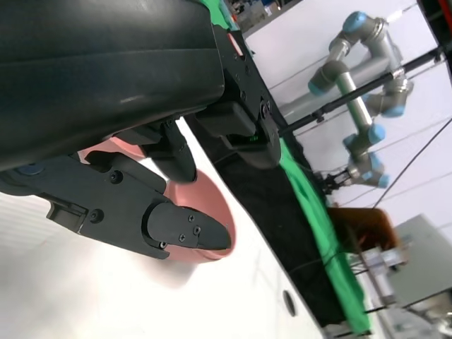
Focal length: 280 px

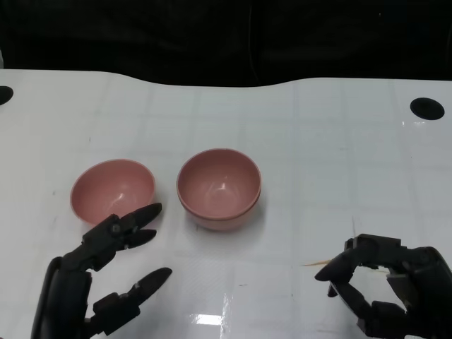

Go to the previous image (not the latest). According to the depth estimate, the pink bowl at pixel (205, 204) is 41.4 centimetres from the camera.
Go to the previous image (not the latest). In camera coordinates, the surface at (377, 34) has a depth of 150.7 centimetres.
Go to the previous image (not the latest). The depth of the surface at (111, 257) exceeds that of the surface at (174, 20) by 18.6 centimetres.
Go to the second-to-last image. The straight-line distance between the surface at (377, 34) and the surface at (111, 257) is 174.6 centimetres.
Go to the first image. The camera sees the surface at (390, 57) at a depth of 154.5 centimetres.
